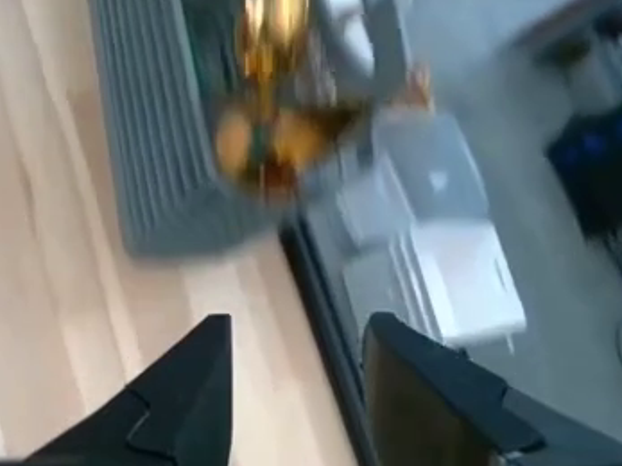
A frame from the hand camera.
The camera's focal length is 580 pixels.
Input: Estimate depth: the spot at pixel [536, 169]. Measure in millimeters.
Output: 2642
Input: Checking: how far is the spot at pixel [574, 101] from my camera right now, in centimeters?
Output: 312.6
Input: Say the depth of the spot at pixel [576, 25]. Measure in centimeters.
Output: 283.1
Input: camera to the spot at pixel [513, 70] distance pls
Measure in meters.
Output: 2.846
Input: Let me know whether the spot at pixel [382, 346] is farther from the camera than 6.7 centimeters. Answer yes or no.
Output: yes
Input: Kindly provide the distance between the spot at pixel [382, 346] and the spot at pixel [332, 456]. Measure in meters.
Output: 0.375
